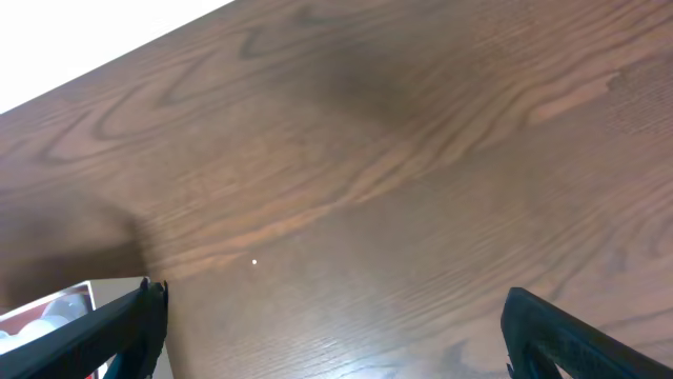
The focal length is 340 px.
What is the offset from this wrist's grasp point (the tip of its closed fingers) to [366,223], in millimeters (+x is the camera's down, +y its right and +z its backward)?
(7, 39, -305)

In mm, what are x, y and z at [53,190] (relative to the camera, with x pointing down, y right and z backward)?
(3, -391, -471)

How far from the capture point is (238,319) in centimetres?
39.8

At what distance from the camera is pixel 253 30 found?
480 millimetres

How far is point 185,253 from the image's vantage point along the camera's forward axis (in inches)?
16.71

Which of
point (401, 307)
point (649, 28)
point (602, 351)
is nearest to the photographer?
point (602, 351)

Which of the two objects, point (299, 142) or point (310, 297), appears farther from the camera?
point (299, 142)

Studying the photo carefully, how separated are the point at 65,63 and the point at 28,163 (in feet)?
0.503

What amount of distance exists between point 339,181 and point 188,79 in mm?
263

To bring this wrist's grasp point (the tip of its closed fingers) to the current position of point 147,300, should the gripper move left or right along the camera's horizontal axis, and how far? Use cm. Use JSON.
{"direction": "left", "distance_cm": 4.7}

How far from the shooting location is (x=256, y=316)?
0.396 meters

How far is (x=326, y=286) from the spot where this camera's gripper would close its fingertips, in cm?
30.7

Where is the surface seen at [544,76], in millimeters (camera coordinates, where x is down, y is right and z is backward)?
(-134, 253, -406)

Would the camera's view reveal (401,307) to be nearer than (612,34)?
Yes

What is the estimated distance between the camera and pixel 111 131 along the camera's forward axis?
1.568 ft

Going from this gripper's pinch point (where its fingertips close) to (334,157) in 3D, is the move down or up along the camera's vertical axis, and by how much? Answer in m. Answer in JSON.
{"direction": "up", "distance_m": 0.073}

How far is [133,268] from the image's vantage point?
1.410 feet

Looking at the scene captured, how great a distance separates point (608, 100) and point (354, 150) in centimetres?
29.7

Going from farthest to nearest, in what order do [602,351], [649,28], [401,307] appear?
[649,28], [401,307], [602,351]

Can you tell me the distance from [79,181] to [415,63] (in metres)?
0.482

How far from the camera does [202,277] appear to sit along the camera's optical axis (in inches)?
16.33

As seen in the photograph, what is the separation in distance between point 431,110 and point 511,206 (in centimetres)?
14.6

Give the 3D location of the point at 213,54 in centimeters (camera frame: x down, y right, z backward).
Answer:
(-18.9, -16.9, -48.1)

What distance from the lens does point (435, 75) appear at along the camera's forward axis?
42.6cm

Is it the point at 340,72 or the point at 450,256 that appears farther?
the point at 340,72

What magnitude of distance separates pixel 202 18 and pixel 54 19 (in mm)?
178

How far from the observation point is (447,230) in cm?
38.5
